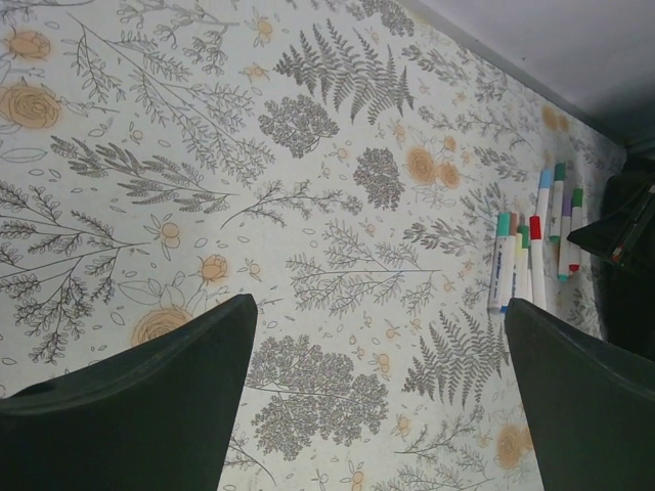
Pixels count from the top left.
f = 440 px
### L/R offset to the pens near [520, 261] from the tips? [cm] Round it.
right 16 cm

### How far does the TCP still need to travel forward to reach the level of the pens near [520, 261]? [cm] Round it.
roughly 24 cm

